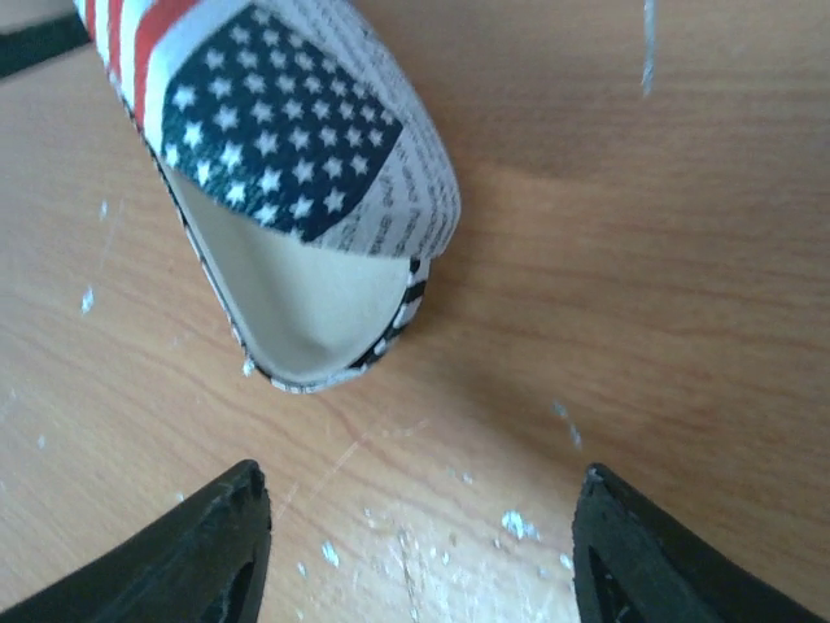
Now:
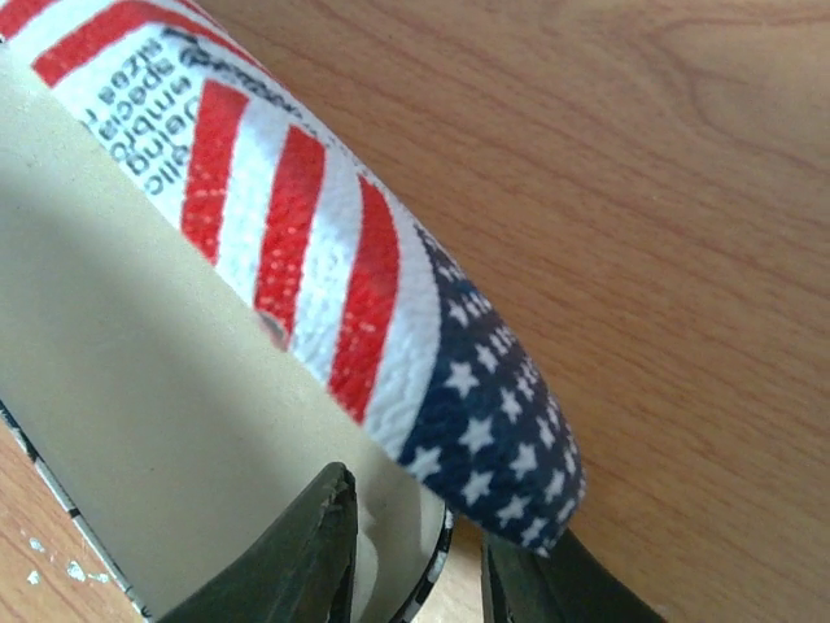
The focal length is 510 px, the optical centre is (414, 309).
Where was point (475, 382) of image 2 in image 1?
moved
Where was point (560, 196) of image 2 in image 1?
out of view
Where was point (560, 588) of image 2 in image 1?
on the gripper
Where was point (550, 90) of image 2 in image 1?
out of view
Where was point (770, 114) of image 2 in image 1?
out of view
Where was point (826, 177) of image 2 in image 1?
out of view
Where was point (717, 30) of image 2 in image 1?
out of view
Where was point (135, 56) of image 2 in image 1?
out of view
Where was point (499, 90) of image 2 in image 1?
out of view
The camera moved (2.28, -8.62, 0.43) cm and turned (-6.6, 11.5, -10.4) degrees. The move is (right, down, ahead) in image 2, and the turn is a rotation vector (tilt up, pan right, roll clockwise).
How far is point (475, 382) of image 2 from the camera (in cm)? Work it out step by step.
Same point in image 1: it moved, so can't triangulate
Depth by eye ≈ 4.6 cm
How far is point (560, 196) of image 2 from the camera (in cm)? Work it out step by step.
Same point in image 1: out of view, so can't triangulate
Depth by eye ≈ 9.5 cm
